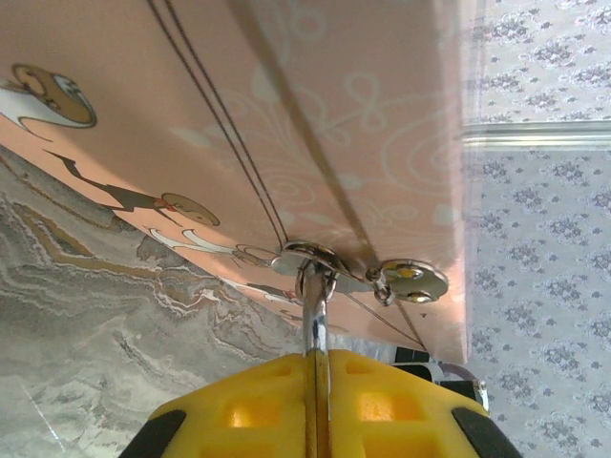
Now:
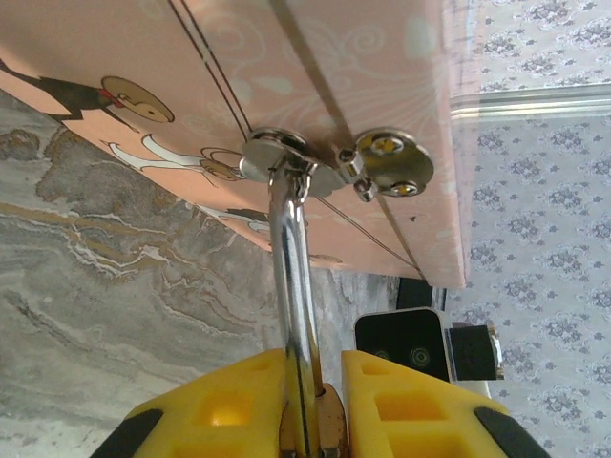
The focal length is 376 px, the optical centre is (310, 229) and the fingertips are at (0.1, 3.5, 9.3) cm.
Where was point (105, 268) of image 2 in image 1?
[176, 309]
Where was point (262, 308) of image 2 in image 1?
[286, 337]
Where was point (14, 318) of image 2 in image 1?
[117, 351]
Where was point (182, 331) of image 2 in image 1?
[226, 358]
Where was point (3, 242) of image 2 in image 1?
[114, 294]
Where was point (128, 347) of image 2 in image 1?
[187, 373]
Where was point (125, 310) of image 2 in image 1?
[188, 343]
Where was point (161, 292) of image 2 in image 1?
[213, 326]
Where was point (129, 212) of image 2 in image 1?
[193, 264]
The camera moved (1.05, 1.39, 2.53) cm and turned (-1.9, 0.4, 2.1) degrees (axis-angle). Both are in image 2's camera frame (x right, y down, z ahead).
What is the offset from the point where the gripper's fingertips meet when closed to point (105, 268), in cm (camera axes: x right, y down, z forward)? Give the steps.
Same point in image 1: (176, 309)
Lens distortion: small
Without the rotation = (176, 309) rotated by (1.9, -0.4, -2.1) degrees = (177, 301)
Disparity in x = 177 - 105 = 72 px
Pixels from centre = 177 - 310 = -133 px
Depth = (focal length · move right - pixels from centre · move ahead) / disparity = (376 · 1.05 - (-133) · 2.53) / 72 = (394.8 - (-336.49)) / 72 = 731.29 / 72 = 10.2 cm
Right of the camera = (x - centre x) · depth / focal length = (105 - 310) · 10.2 / 376 = -5.6 cm
Down from the camera = (y - centre y) · depth / focal length = (268 - 229) · 10.2 / 376 = 1.1 cm
Offset = (right, down, depth) - fingertips = (-5.6, 1.1, 10.2) - (0.1, 3.5, 9.3) = (-5.7, -2.4, 0.9) cm
Between the fingers? no
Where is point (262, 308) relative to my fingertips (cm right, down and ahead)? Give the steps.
Same point in image 1: (286, 337)
Lens distortion: small
Without the rotation = (286, 337) rotated by (1.9, -0.4, -2.1) degrees = (287, 325)
Disparity in x = 287 - 262 = 25 px
Pixels from centre = 287 - 310 = -23 px
Depth = (focal length · move right - pixels from centre · move ahead) / disparity = (376 · 1.05 - (-23) · 2.53) / 25 = (394.8 - (-58.19)) / 25 = 452.99 / 25 = 18.1 cm
Right of the camera = (x - centre x) · depth / focal length = (262 - 310) · 18.1 / 376 = -2.3 cm
Down from the camera = (y - centre y) · depth / focal length = (308 - 229) · 18.1 / 376 = 3.8 cm
Offset = (right, down, depth) - fingertips = (-2.3, 3.8, 18.1) - (0.1, 3.5, 9.3) = (-2.4, 0.3, 8.8) cm
Between the fingers? no
